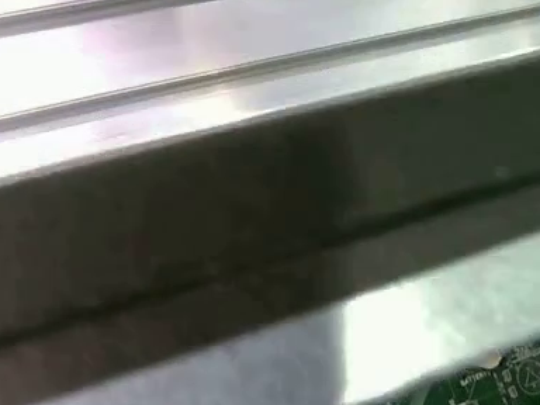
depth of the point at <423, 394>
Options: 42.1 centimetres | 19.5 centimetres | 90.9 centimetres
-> 19.5 centimetres
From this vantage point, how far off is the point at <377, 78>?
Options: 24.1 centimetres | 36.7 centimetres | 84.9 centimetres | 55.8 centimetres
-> 24.1 centimetres
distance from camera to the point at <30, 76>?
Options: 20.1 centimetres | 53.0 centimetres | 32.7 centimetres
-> 20.1 centimetres
